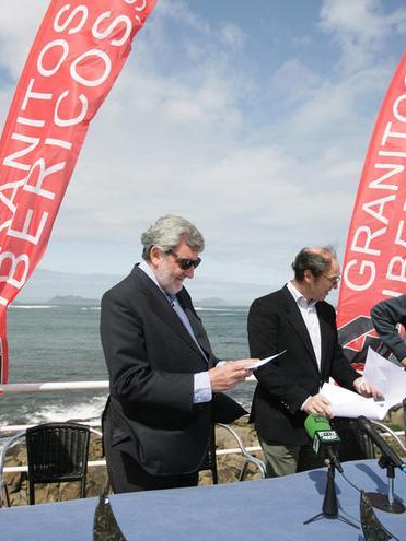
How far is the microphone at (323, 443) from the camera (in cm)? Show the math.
Edge pixels: (317, 414), (336, 470)
True span across the view ≈ 20.1 cm
Apparent span = √((336 − 317)² + (470 − 414)²) = 59 px
Focal length ≈ 450 px
Distance from the camera = focal length × true span / apparent span = 450 × 20.1 / 59 = 153.3 cm
